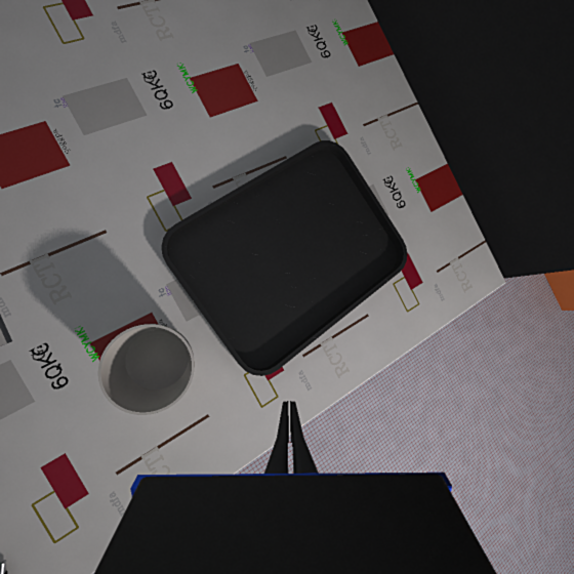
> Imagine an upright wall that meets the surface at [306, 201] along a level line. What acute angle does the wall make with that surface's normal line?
0 degrees
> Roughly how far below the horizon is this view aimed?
74 degrees
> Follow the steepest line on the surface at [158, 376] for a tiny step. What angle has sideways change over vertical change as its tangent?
90 degrees
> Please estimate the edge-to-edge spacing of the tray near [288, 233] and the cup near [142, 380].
3 cm
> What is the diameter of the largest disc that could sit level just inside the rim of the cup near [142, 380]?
7 cm
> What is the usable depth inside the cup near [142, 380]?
6 cm
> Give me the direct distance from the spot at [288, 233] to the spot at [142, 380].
23 cm
